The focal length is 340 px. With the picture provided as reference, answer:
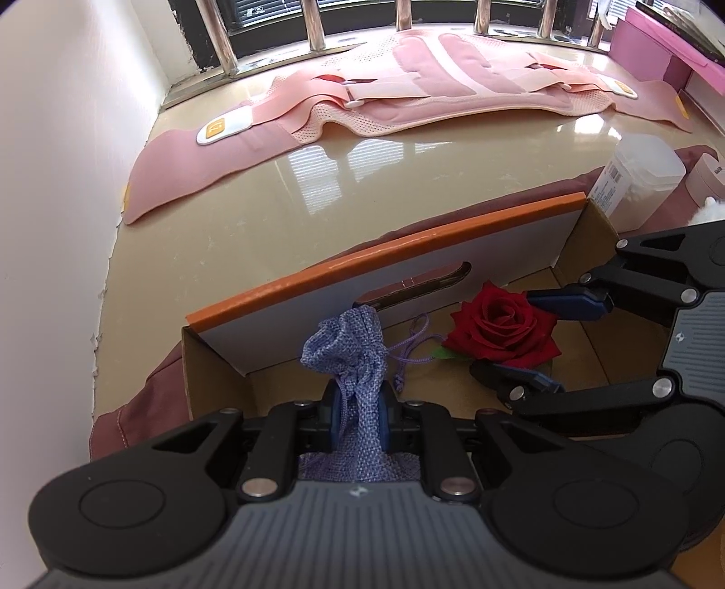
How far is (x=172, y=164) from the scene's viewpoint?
31.0 centimetres

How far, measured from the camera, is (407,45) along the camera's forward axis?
354mm

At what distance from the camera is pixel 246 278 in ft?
0.795

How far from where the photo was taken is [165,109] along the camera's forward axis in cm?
39.8

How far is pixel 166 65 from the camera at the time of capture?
15.63 inches

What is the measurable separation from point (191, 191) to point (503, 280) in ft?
0.944

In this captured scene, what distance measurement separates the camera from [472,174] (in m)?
0.262

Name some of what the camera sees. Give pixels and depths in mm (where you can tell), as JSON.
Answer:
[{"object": "long pink fabric brace", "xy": [431, 91], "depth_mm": 308}, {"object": "purple drawstring pouch", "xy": [349, 345], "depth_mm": 143}, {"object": "pink box", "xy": [657, 50]}, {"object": "maroon cloth", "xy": [136, 417], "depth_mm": 182}, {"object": "red rose", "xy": [499, 331], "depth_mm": 156}]

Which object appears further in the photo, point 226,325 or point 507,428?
point 226,325

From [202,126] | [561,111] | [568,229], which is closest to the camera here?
[568,229]

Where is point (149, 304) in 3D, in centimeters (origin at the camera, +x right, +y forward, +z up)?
(-17.6, 24.4, 0.0)

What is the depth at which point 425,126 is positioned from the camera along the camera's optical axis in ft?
0.963

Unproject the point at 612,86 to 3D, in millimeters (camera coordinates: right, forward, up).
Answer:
(383, 322, 331)

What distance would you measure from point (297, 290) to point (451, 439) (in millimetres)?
93

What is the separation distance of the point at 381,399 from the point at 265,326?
0.068 metres

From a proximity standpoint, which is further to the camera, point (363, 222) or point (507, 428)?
point (363, 222)

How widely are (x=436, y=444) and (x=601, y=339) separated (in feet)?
0.549

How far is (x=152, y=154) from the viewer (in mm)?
321
